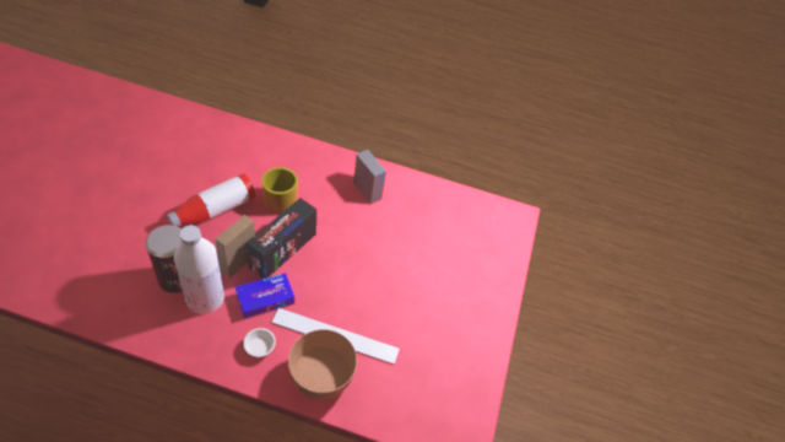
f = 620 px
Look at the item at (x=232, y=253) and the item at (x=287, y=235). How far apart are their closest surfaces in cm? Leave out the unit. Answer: 1
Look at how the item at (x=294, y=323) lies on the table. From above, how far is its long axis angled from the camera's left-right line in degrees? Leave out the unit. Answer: 17
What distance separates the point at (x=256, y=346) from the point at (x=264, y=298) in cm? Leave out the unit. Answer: 9
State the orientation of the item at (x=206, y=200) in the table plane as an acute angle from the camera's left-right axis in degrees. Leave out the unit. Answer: 38
